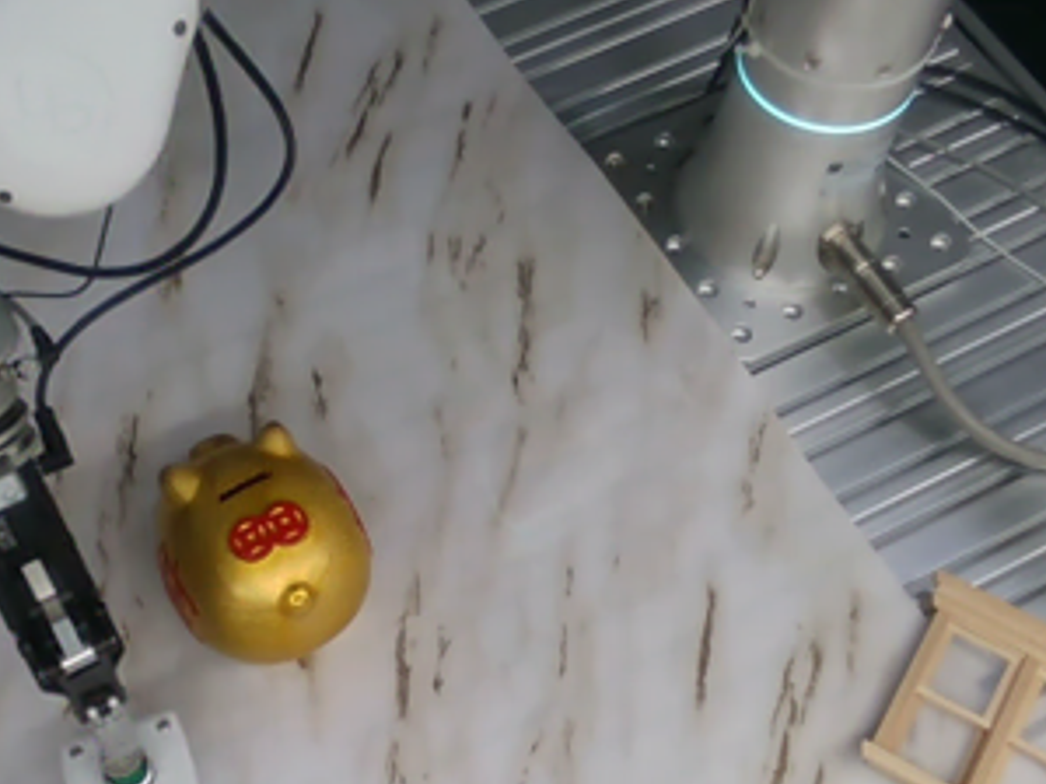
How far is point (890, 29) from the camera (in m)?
0.996
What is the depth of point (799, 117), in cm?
107.3
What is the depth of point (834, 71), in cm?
103.0
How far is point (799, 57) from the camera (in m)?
1.034
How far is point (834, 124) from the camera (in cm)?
107.1
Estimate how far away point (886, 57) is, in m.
1.018
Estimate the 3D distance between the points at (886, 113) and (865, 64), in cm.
6.5
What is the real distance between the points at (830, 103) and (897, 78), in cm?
4.4
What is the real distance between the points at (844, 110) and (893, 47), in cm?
5.8
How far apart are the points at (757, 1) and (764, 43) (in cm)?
2.7
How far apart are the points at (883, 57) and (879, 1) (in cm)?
5.1
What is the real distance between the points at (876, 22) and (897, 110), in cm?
10.4
